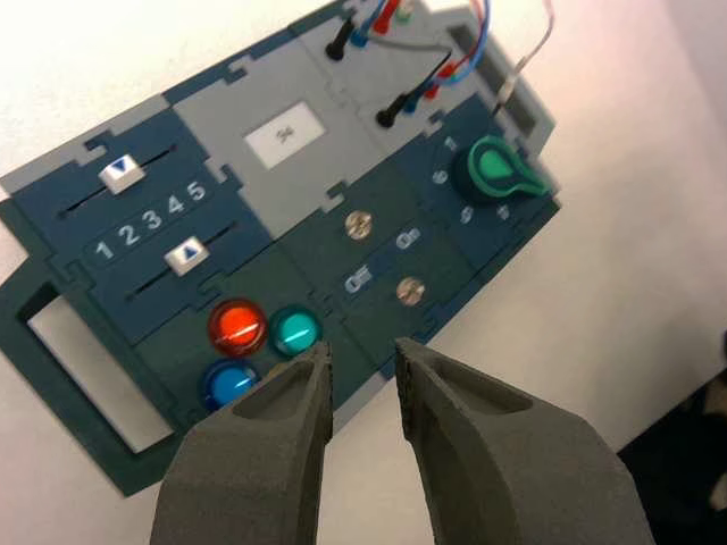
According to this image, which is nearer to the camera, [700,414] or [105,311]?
[105,311]

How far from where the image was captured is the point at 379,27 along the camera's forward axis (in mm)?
352

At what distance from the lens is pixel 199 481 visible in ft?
0.226

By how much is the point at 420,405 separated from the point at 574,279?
0.427 meters

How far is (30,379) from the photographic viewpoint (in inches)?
9.23

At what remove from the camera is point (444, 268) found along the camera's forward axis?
33.9 cm

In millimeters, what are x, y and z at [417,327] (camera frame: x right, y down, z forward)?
(34, 36, 322)

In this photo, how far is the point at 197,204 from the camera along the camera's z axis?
281 mm

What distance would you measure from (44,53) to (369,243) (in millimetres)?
274

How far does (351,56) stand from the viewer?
0.343 metres

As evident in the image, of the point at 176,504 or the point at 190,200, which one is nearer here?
the point at 176,504

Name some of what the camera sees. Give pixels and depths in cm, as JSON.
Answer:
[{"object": "bottom switch", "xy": [408, 293], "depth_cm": 32.3}]

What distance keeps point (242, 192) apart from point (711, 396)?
53.7cm

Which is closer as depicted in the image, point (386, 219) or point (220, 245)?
point (220, 245)

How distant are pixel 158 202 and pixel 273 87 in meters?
0.107

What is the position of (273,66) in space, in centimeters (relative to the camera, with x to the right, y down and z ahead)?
(-5.9, -13.5, 31.8)

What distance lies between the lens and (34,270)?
0.242 m

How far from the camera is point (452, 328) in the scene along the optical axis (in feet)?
1.420
